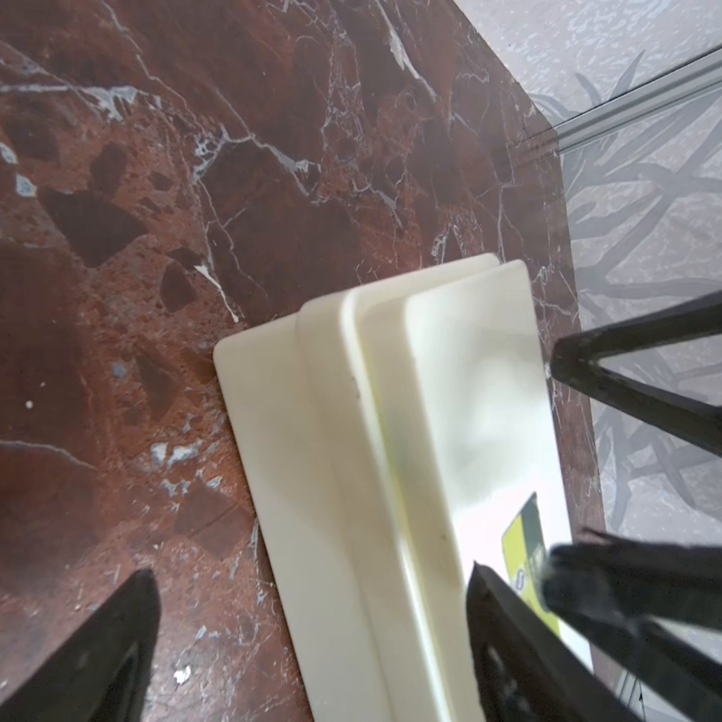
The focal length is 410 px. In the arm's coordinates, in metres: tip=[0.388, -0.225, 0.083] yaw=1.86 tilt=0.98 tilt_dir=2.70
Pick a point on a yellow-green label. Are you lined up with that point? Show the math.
Yellow-green label: pixel (524, 547)
Going straight down, the gripper lands at: (173, 541)
Error right in the image ≈ 0.067 m
Error up in the image ≈ 0.002 m
Image right, in the arm's axes = (cos(yaw), sin(yaw)) = (cos(1.86), sin(1.86)) = (-0.285, 0.958)
Image up, in the arm's axes = (-sin(yaw), cos(yaw)) = (-0.958, -0.285)
Move = error right · image right + error up · image up = 0.067 · (-0.285, 0.958) + 0.002 · (-0.958, -0.285) = (-0.021, 0.064) m
Target = tip + move = (0.388, -0.225) + (-0.021, 0.064) = (0.367, -0.161) m
Length of the move = √((-0.021)² + 0.064²) = 0.067 m
Lined up (within 0.02 m)? 0.067 ≥ 0.02, so no
